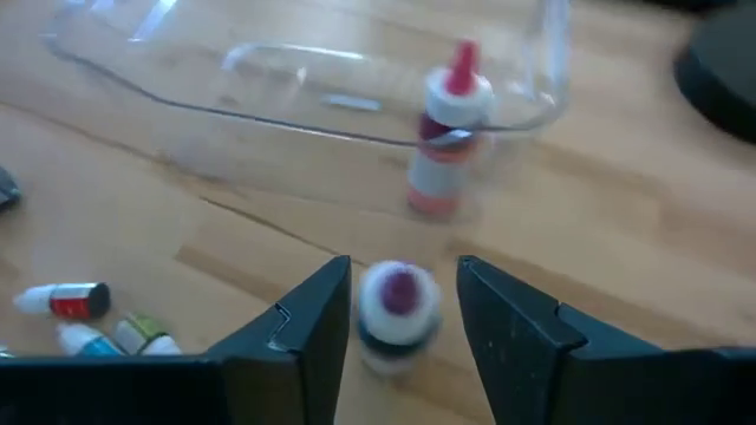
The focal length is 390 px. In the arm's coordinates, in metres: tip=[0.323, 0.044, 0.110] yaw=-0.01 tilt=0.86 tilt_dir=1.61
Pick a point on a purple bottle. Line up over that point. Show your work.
Purple bottle: pixel (399, 309)
Spot straight below the gripper: (412, 298)
Gap right in the image ≈ -0.004 m
Gap up in the image ≈ -0.003 m
Image right, in the arm's axes = (cos(yaw), sin(yaw)) = (cos(-0.01), sin(-0.01)) = (1.000, -0.010)
Image up, in the arm's axes = (-sin(yaw), cos(yaw)) = (0.010, 1.000)
Move = gap right * image right + gap up * image up = -0.004 * (1.000, -0.010) + (-0.003) * (0.010, 1.000) = (-0.004, -0.003) m
Goal = tip + move = (0.323, 0.044) + (-0.004, -0.003) = (0.319, 0.041) m
Distance to move = sqrt((-0.004)^2 + (-0.003)^2) = 0.005 m
Lined up before the move (within 0.02 m)? 0.005 < 0.02, so yes
